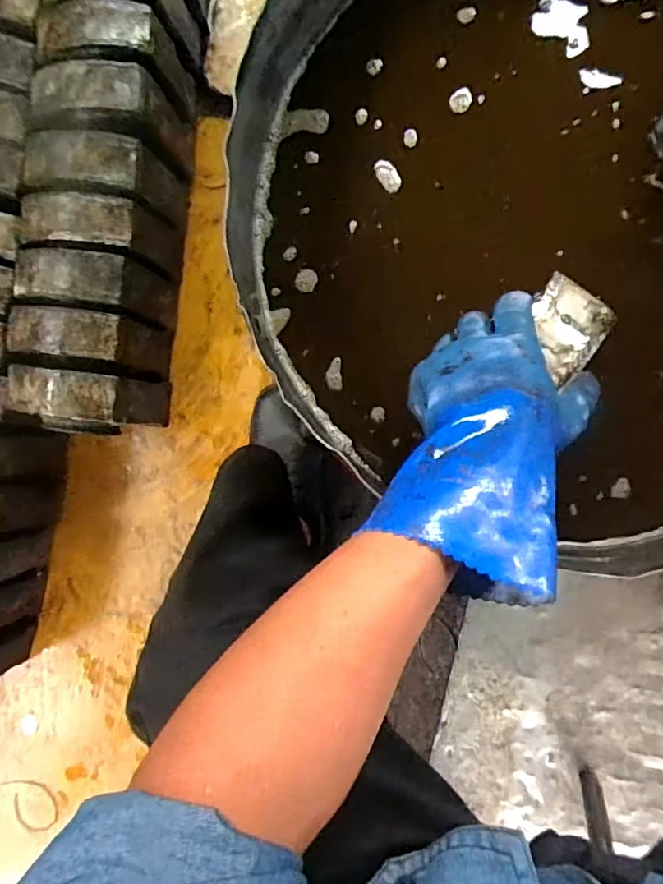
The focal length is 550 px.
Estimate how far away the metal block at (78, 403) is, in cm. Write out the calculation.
Endpoints: (8, 394), (169, 412)
Actual size ≈ 24.0 cm
Size in pixels = √((169 - 8)² + (412 - 394)²) = 162 px
Distance = focal length × actual size / size in pixels = 550 × 24.0 / 162 = 81.5 cm
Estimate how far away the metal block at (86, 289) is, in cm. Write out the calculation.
Endpoints: (16, 266), (177, 299)
Actual size ≈ 23.6 cm
Size in pixels = √((177 - 16)² + (299 - 266)²) = 164 px
Distance = focal length × actual size / size in pixels = 550 × 23.6 / 164 = 79.1 cm
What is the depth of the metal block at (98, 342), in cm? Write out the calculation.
Endpoints: (7, 330), (171, 351)
Actual size ≈ 24.2 cm
Size in pixels = √((171 - 7)² + (351 - 330)²) = 165 px
Distance = focal length × actual size / size in pixels = 550 × 24.2 / 165 = 80.7 cm
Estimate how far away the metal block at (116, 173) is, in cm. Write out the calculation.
Endpoints: (24, 152), (189, 192)
Actual size ≈ 23.9 cm
Size in pixels = √((189 - 24)² + (192 - 152)²) = 170 px
Distance = focal length × actual size / size in pixels = 550 × 23.9 / 170 = 77.3 cm
